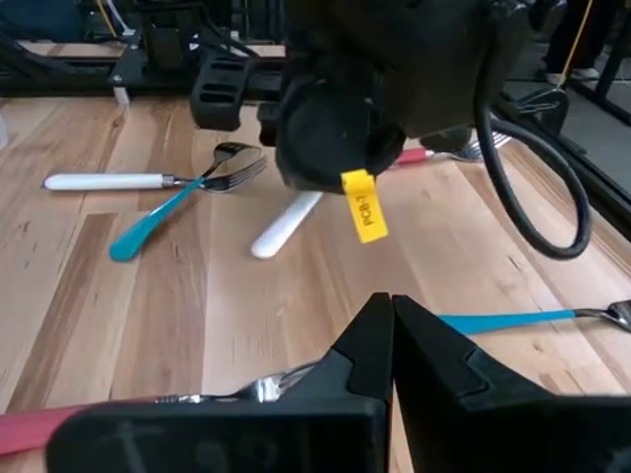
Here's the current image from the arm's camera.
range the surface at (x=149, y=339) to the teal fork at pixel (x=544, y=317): 23.3cm
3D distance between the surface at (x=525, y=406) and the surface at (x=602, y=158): 276.5cm
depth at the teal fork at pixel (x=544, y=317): 25.0cm
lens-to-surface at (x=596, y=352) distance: 23.5cm
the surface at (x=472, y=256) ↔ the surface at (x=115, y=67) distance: 43.3cm
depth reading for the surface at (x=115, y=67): 48.8cm
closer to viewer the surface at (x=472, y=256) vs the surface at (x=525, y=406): The surface at (x=525, y=406)
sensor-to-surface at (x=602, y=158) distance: 224.6cm
